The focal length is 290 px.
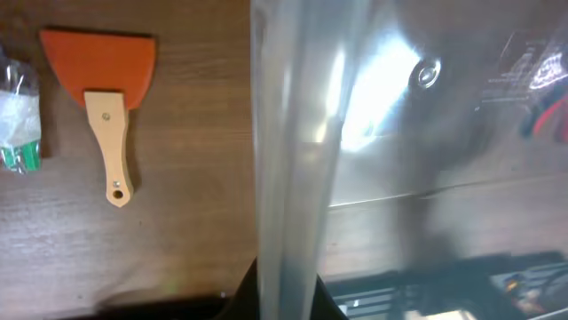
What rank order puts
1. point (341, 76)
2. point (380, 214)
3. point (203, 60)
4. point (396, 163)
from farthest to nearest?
point (380, 214), point (396, 163), point (341, 76), point (203, 60)

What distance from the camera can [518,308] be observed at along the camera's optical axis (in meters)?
0.493

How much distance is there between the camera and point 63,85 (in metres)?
0.273

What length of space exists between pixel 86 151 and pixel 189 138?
0.110 meters

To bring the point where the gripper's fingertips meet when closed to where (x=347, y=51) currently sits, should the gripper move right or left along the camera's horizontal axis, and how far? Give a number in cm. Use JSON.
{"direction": "right", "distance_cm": 7.2}

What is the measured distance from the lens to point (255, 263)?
7.9 cm

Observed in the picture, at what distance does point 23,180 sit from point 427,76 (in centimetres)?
47.6

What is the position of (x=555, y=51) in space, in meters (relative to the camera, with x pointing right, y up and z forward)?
(0.349, 0.141, 0.369)

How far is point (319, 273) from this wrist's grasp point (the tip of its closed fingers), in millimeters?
371

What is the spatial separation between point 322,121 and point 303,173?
0.236 feet

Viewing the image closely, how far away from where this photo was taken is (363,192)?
0.400 m

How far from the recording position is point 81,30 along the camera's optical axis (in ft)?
0.881

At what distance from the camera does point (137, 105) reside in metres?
0.294

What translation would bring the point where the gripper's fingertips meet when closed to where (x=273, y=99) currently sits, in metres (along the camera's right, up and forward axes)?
(-0.012, 0.104, 0.236)

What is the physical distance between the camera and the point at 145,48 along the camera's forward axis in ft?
0.914

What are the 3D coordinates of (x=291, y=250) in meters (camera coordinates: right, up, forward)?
(0.009, -0.127, 0.410)

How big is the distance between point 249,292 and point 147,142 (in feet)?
0.970

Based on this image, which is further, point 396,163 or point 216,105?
point 396,163

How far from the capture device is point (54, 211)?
0.327 meters

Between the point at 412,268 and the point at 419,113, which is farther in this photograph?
the point at 412,268

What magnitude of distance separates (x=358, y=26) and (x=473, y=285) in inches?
18.55

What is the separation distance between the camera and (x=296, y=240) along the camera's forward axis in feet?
1.335

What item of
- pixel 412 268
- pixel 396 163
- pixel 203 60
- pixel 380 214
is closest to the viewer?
pixel 203 60

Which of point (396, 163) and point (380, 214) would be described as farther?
point (380, 214)

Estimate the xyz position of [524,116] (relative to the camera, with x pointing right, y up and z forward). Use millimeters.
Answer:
(337, 61, 400)

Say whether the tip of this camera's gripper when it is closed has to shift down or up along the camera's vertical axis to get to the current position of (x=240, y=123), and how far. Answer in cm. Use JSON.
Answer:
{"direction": "up", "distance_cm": 7.6}

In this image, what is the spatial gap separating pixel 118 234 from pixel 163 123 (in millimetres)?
155
